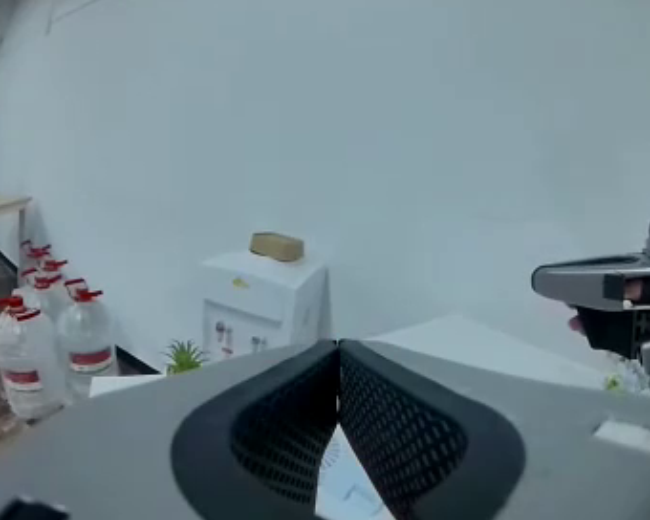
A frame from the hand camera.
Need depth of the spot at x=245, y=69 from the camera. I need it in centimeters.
94.8 centimeters
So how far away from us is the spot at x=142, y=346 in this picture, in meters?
1.395 meters
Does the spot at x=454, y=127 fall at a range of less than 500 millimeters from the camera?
no
